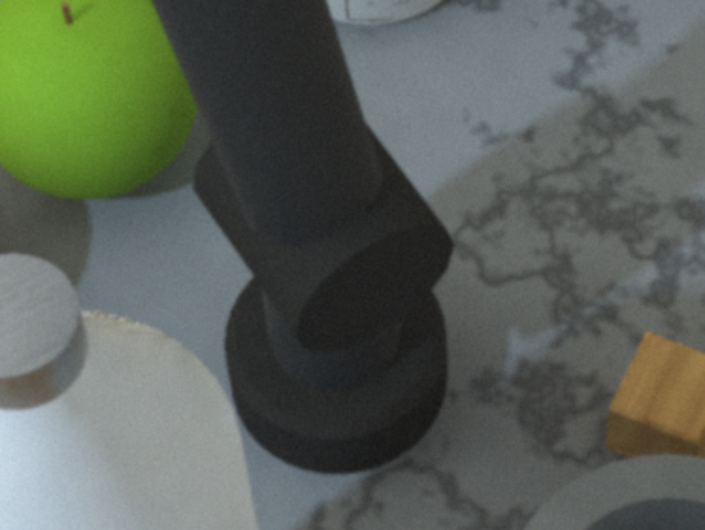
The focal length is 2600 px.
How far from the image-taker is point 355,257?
76.4cm

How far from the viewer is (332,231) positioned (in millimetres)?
765

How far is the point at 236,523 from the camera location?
624 millimetres

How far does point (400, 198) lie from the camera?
0.776 metres

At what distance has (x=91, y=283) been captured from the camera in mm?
921

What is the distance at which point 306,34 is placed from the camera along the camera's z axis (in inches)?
26.71

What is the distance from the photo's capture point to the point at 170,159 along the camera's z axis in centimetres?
91.5

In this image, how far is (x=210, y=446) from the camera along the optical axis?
61.5 centimetres
